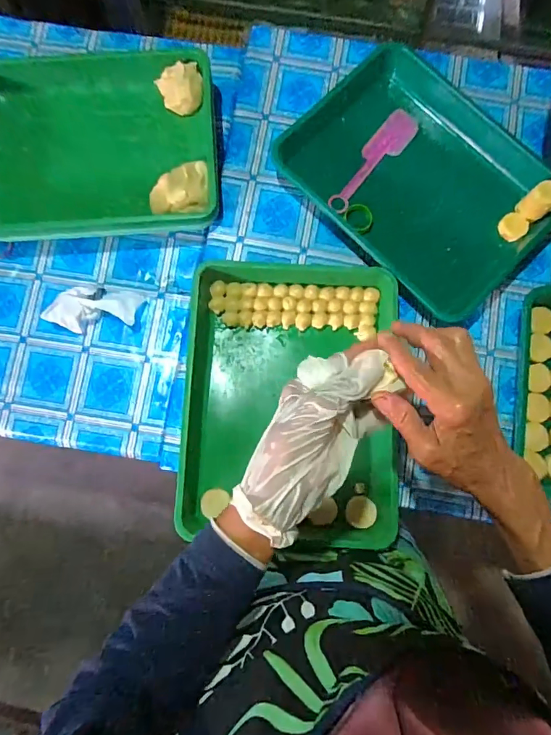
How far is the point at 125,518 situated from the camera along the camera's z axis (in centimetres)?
137.0

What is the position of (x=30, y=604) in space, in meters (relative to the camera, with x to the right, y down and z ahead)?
(-0.707, 0.684, 1.226)

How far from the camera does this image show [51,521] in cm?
128.0

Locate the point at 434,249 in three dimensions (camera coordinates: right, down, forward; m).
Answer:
(0.239, -0.177, 0.640)

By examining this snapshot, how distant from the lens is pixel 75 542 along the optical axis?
1306mm

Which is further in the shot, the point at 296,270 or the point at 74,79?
the point at 74,79

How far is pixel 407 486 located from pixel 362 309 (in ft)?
0.811

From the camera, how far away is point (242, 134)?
2.144 feet

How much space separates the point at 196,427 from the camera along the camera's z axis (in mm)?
563

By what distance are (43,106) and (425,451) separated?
2.586 ft

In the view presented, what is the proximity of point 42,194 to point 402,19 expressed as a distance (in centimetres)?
114.7

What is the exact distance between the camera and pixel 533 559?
33.0 centimetres

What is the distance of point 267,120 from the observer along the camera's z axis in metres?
0.653

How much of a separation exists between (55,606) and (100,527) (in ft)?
0.782

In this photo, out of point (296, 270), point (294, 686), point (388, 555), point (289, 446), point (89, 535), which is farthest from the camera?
point (89, 535)

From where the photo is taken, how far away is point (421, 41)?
1.221 meters

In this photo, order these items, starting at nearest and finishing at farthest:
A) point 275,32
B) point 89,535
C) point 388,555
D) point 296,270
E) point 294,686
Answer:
point 294,686 < point 388,555 < point 296,270 < point 275,32 < point 89,535

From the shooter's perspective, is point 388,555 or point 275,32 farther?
point 275,32

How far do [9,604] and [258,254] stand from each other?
4.115 ft

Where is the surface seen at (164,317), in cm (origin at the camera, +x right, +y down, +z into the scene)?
(-16.9, -7.5, 64.6)

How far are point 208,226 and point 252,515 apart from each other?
1.509 feet

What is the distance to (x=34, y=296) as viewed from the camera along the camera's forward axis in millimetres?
652

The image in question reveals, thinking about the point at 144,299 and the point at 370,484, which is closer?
the point at 370,484
